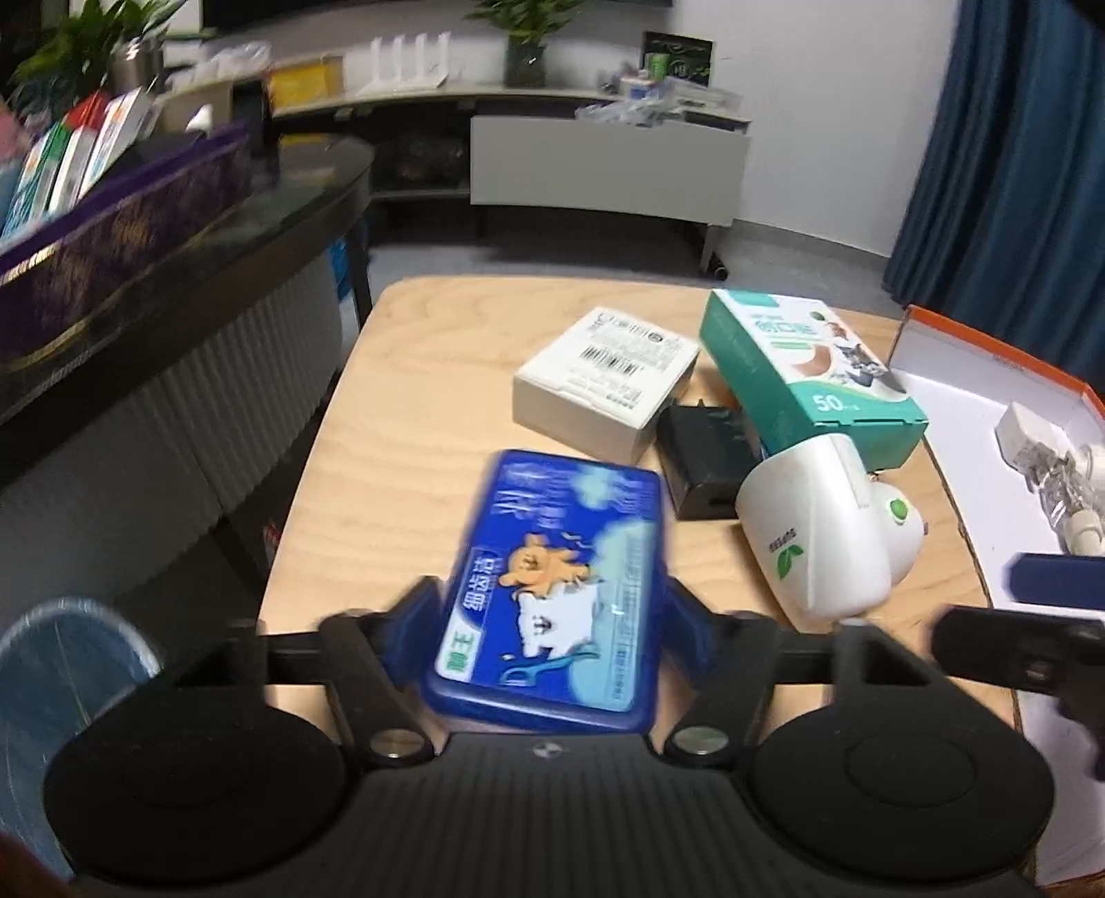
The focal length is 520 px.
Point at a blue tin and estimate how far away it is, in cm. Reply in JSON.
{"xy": [552, 588], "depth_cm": 13.6}
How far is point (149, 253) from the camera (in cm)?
20.4
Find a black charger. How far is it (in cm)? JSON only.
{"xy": [704, 456], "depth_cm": 19.4}
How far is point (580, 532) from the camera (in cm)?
14.9
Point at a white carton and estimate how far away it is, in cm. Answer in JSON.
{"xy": [608, 380], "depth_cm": 21.3}
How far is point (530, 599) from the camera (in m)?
0.133
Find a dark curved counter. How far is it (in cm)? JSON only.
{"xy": [173, 291], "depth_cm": 19.6}
